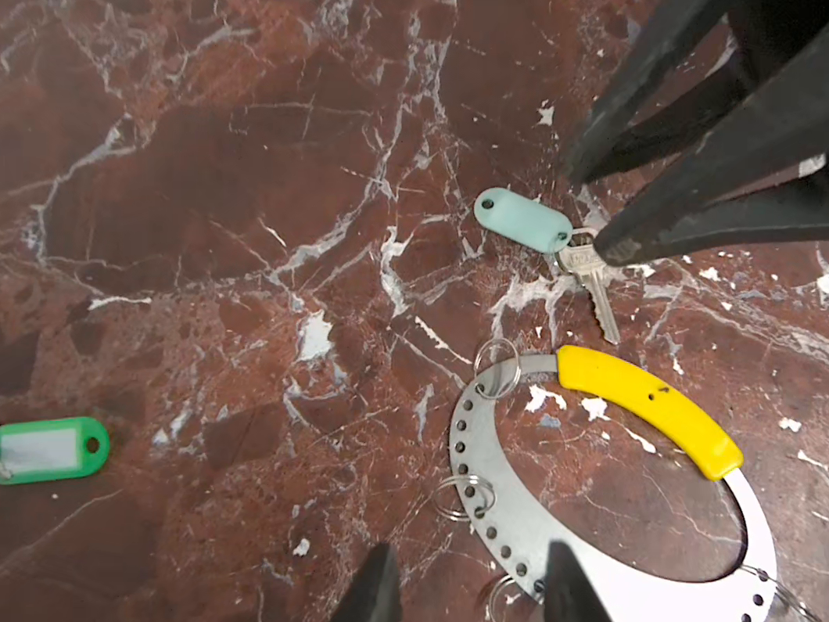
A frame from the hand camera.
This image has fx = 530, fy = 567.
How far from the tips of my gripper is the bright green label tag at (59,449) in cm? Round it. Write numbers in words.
twenty centimetres
